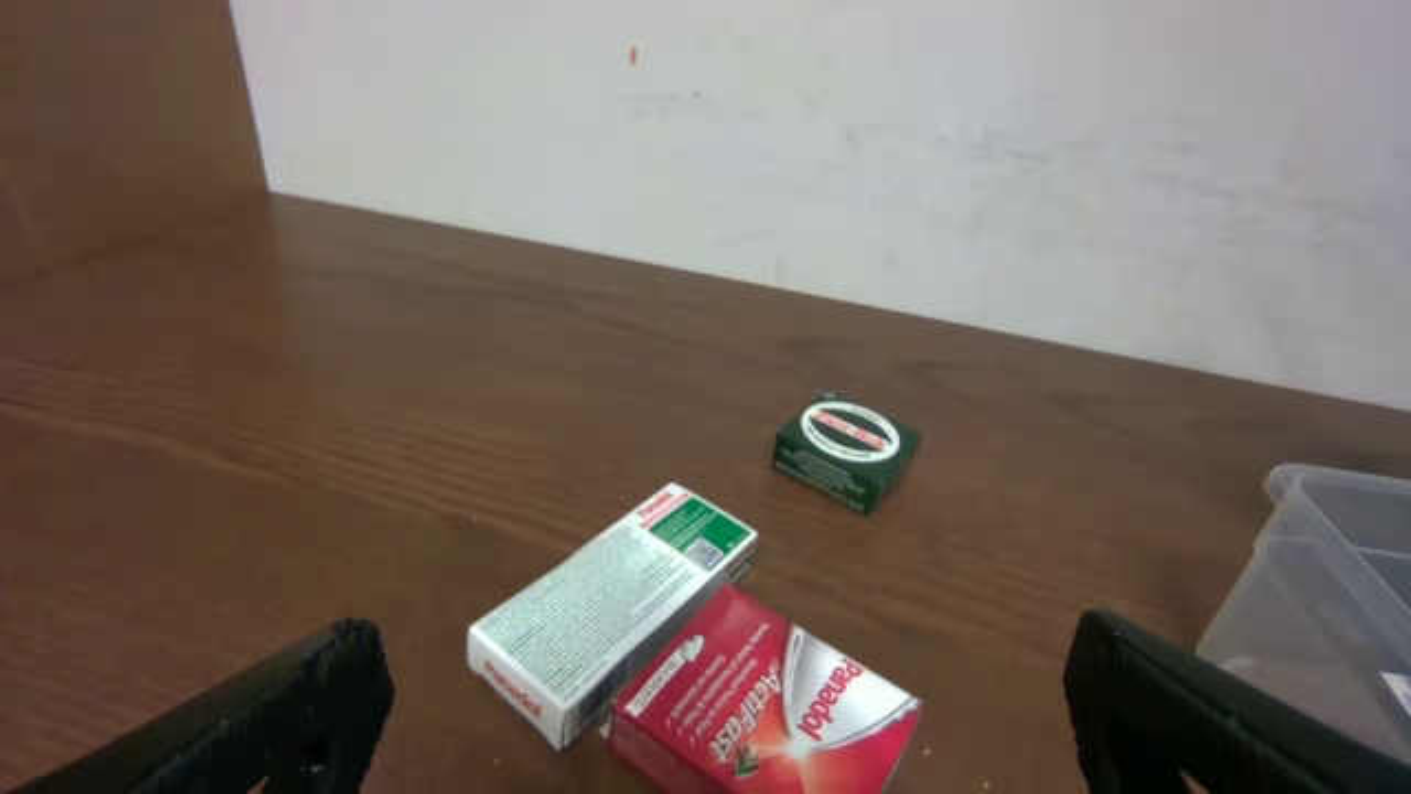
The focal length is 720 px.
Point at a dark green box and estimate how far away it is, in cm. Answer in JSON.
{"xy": [845, 451], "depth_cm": 38.3}
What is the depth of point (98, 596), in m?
0.284
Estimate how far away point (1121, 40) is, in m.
0.475
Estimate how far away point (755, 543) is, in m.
0.352
